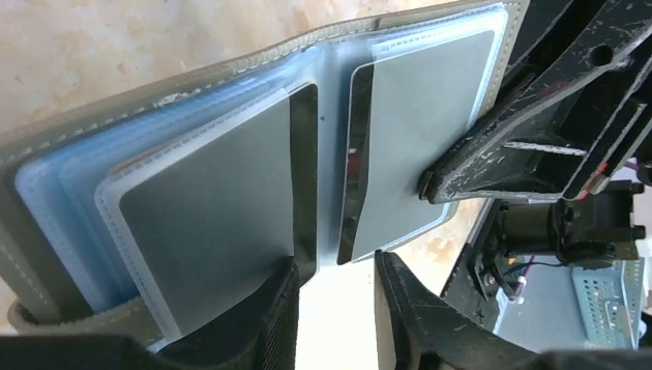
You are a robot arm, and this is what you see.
How far back from the lens is pixel column 432, row 135 (inches)? No need to be exact.
Answer:
6
At what distance from the camera does pixel column 181, row 320 appear (inches)? No need to be exact.
Answer:
5
What's the 3D distance pixel column 432, row 135 to pixel column 126, row 108 (inches)? No need to be exact.
Answer:
4
I'm trying to tell which is farther from the camera, pixel column 19, row 282 or pixel column 336, row 253.
Answer:
pixel column 336, row 253
What depth would a depth sensor at the camera report for pixel column 126, row 108 (inches)? No need to be exact.
Answer:
4
